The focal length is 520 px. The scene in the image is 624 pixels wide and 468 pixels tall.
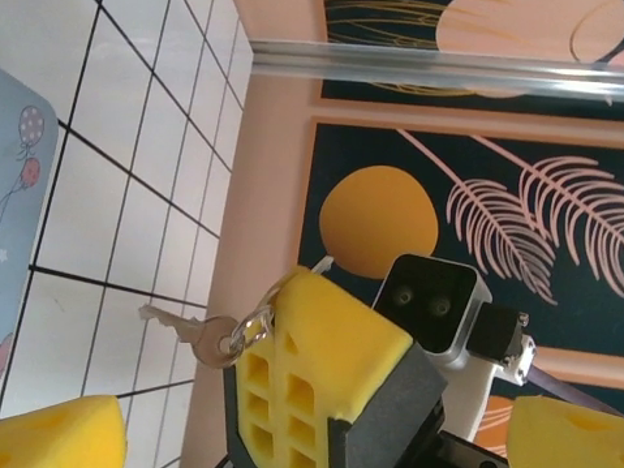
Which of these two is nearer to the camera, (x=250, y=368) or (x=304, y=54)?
(x=250, y=368)

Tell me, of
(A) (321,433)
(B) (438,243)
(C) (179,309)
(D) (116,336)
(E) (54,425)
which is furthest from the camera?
(B) (438,243)

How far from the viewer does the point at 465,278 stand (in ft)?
0.72

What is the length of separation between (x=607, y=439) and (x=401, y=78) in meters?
0.80

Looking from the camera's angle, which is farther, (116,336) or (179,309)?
(179,309)

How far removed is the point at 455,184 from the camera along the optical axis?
0.79 m

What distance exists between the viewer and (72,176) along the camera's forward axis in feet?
1.22

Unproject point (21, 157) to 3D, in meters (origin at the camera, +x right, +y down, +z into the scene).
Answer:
(-0.120, -0.032, 0.211)

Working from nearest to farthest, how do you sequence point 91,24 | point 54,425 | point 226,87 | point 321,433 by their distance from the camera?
point 54,425 → point 321,433 → point 91,24 → point 226,87

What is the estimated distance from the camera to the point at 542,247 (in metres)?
0.76

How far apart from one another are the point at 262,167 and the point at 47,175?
0.59m

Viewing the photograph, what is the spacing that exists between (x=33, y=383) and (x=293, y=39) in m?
0.64

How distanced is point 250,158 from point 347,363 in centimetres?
69.3

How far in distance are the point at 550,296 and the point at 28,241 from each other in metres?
0.70

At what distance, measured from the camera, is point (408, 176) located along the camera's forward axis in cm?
79.8

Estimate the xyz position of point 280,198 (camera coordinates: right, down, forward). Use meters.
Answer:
(-0.049, -0.055, 0.805)

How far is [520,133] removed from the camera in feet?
2.60

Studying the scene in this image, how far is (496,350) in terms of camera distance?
0.21 meters

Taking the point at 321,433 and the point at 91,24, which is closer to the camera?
the point at 321,433

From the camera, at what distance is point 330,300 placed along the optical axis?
14.3cm

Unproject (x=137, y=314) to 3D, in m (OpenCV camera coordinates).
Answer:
(-0.173, 0.080, 0.508)

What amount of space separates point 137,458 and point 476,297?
467mm

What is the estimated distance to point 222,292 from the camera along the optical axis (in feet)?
2.50
